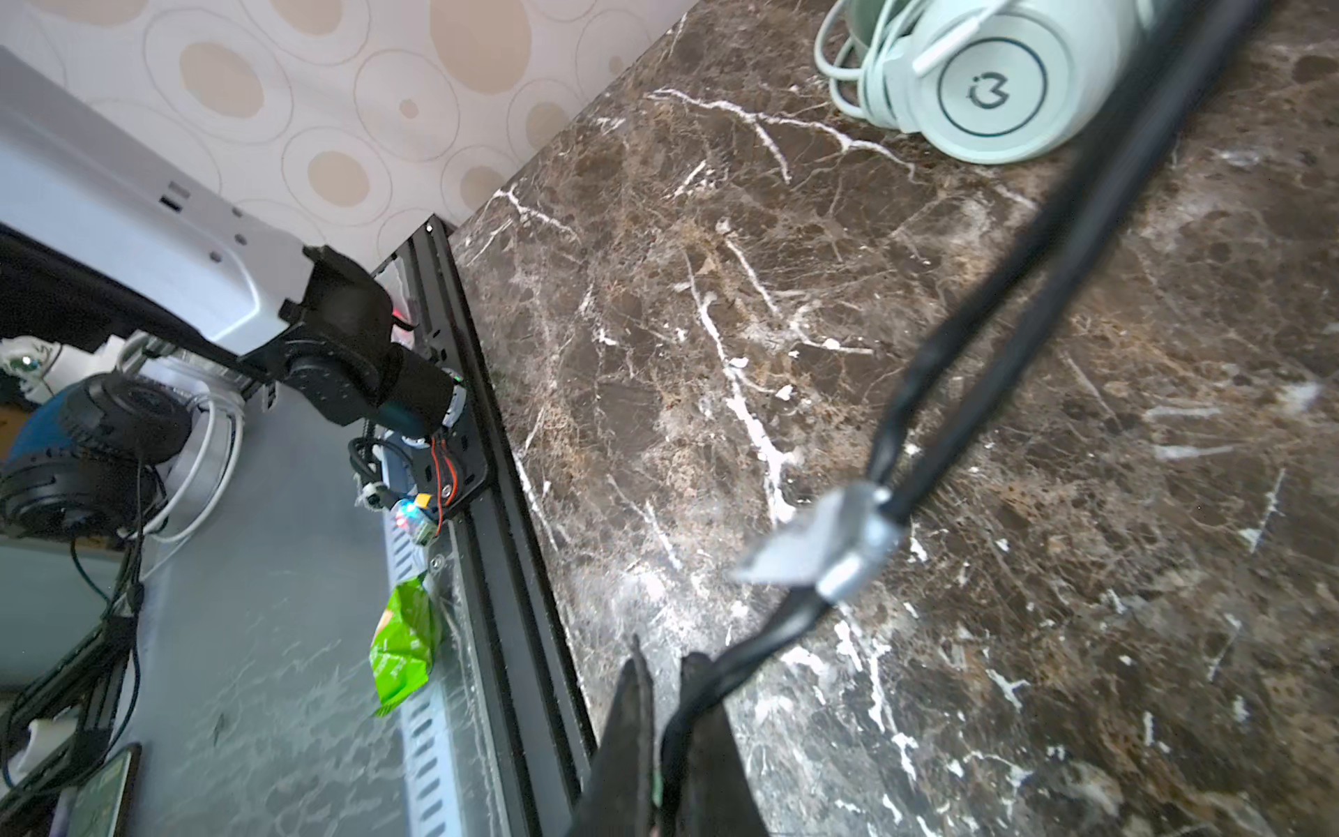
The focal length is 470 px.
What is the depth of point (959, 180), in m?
0.289
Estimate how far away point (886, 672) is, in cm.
20.9
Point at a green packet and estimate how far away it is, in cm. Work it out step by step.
Location: (402, 646)
Opposite edges: (372, 643), (434, 653)
Size in pixels = √((434 − 372)² + (653 − 643)²) = 63 px
Physical size ≈ 3.8 cm
Depth = focal length × physical size ÷ size in pixels = 470 × 3.8 ÷ 63 = 28.3 cm
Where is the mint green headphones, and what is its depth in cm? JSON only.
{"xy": [992, 79], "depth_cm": 23.8}
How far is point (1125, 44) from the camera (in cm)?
21.0
